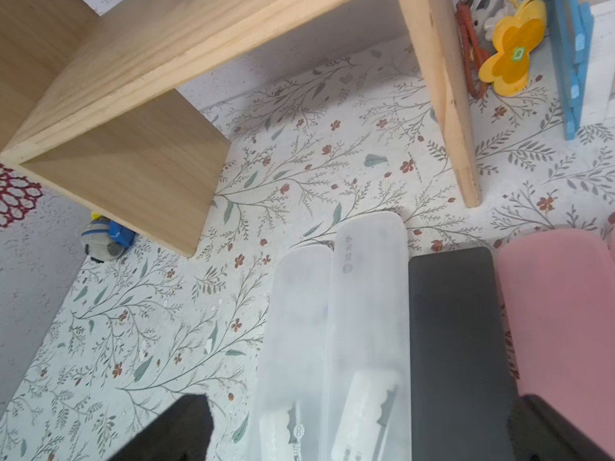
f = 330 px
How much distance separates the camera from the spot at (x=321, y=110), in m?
0.486 m.
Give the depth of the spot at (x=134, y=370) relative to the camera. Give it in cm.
44.9 cm.
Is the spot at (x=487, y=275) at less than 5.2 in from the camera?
No.
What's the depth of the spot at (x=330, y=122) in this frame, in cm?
46.1 cm.
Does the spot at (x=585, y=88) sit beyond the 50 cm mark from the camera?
No.
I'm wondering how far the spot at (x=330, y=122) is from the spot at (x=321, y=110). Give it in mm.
36 mm.
